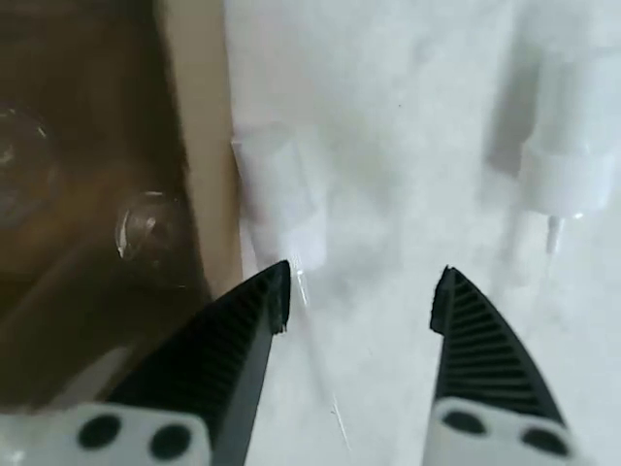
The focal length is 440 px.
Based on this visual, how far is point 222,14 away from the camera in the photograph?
0.126 m

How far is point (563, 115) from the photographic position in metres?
0.120

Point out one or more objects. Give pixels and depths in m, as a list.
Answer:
- box (215, 146): 0.133 m

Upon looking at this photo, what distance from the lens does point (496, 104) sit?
0.135 metres

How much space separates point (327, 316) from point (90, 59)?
123 millimetres

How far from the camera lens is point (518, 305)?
17.2cm

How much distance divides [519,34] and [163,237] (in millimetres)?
133

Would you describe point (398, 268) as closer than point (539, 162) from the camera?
No

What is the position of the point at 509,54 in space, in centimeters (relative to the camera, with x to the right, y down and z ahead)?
(5.5, -5.2, 12.7)

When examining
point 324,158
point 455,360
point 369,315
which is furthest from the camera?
point 369,315

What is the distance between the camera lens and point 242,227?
0.163 m

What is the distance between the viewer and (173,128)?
14.1 centimetres

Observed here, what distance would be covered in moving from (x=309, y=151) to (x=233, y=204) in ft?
0.106

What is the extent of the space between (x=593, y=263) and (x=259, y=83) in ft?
0.440

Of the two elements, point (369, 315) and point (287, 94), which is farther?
point (369, 315)

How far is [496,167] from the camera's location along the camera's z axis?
0.145 m

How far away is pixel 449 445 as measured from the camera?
73mm

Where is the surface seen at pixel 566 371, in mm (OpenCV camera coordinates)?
(105, 59, 187)
